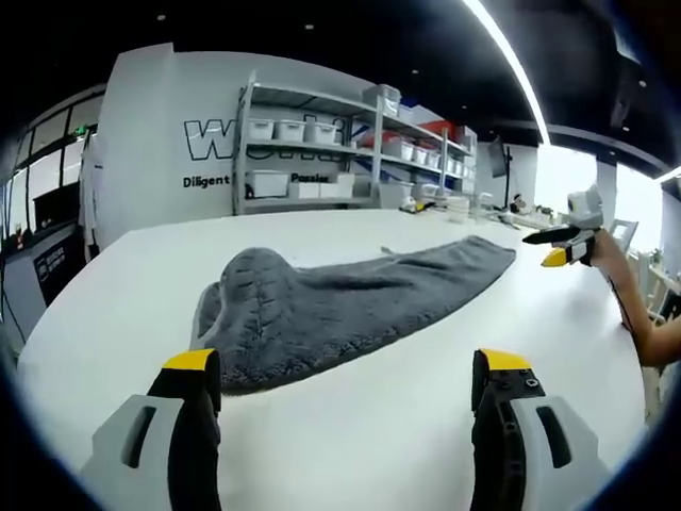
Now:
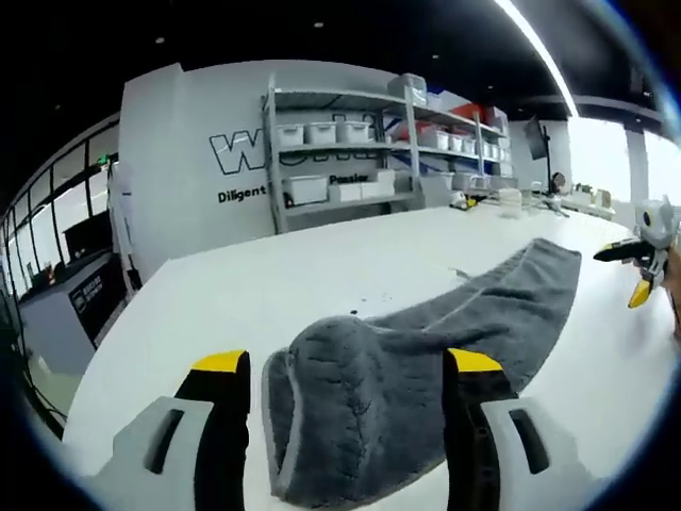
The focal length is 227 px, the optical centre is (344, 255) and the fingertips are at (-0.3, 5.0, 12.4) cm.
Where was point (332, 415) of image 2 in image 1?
[243, 307]
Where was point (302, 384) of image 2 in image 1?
[228, 295]
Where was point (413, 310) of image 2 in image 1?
[333, 267]
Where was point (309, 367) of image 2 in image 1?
[235, 277]
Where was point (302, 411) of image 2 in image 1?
[224, 313]
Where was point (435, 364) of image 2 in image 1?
[339, 296]
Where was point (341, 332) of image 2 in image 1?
[263, 254]
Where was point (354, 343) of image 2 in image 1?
[271, 261]
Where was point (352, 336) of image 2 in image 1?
[271, 258]
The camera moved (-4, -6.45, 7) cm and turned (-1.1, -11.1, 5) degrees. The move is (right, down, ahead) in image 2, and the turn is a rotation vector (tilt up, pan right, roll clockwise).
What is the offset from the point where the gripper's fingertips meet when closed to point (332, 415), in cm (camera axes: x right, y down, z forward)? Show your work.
Match in image 1: (243, 307)
Lens distortion: too large to triangulate
Depth by eye ≈ 13.1 cm
Right of the camera ≈ -0.9 cm
Down from the camera ≈ 11.4 cm
From the fingertips = (right, down, depth) - fingertips = (-0.9, 11.4, 13.1) - (-0.3, 5.0, 12.4) = (-0.6, 6.4, 0.7) cm
If I closed now, would that point be between the fingertips? no
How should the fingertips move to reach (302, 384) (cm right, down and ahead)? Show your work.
Match in image 1: (228, 295)
Lens distortion: too large to triangulate
Depth by eye ≈ 17.1 cm
Right of the camera ≈ -3.7 cm
Down from the camera ≈ 11.2 cm
From the fingertips = (right, down, depth) - fingertips = (-3.7, 11.2, 17.1) - (-0.3, 5.0, 12.4) = (-3.4, 6.2, 4.7) cm
If I closed now, would that point be between the fingertips? no
